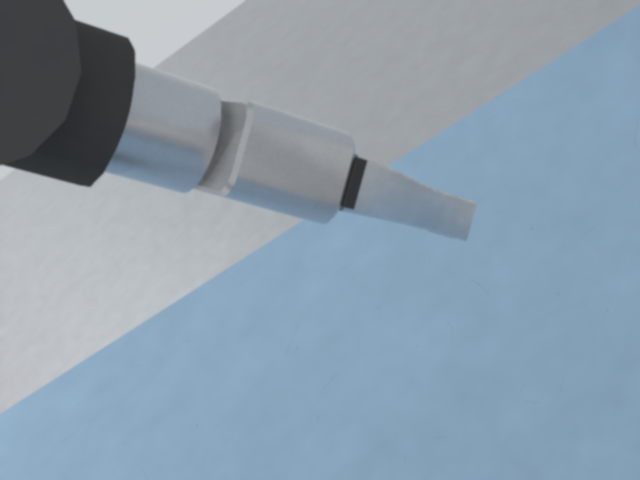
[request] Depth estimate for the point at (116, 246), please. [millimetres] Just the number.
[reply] 3391
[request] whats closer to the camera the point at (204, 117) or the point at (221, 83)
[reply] point at (204, 117)
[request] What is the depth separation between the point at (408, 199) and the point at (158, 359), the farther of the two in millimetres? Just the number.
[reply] 404
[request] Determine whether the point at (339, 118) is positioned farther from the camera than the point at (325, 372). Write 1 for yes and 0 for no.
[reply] 1
